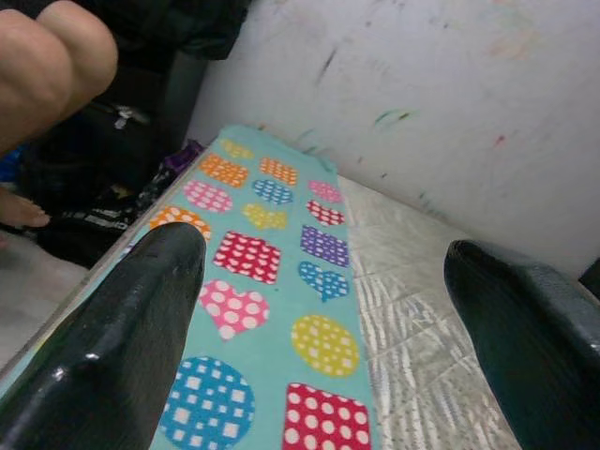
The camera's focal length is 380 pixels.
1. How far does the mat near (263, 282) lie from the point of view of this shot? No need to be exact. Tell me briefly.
723 mm or so.
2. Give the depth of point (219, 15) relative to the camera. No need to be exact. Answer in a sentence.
It's roughly 973 mm from the lens.
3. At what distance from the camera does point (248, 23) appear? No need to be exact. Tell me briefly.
Estimated at 1259 mm.
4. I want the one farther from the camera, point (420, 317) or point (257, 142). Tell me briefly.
Point (257, 142), I'd say.
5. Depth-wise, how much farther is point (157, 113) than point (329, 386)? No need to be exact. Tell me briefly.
About 481 mm further away.
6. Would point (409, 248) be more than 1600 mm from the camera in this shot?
No.
